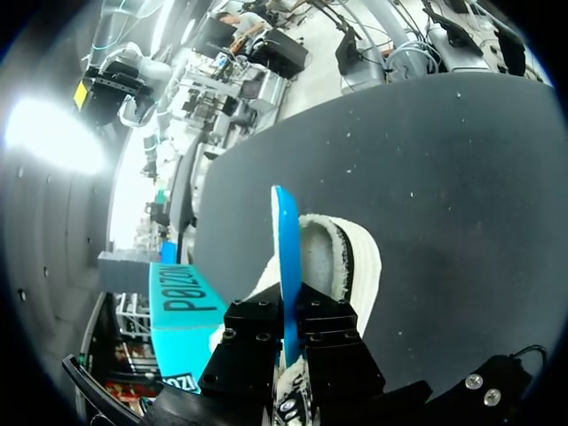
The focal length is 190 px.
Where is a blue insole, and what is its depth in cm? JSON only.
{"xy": [284, 240], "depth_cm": 9.5}
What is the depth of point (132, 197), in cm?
362.6
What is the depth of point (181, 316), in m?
0.241
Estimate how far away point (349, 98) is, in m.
0.180
